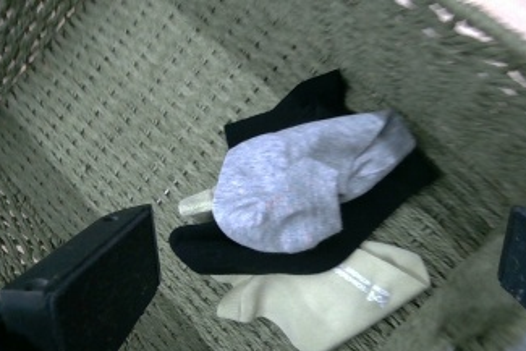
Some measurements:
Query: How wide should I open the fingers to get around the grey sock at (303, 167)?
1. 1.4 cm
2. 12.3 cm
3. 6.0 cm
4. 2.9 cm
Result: 3.
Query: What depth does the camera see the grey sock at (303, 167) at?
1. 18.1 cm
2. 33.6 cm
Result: 1.
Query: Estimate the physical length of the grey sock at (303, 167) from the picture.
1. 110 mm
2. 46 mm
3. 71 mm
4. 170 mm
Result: 1.
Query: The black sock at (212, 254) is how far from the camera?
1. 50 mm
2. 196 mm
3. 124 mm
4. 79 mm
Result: 2.
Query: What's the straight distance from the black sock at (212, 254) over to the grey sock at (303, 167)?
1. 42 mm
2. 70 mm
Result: 2.
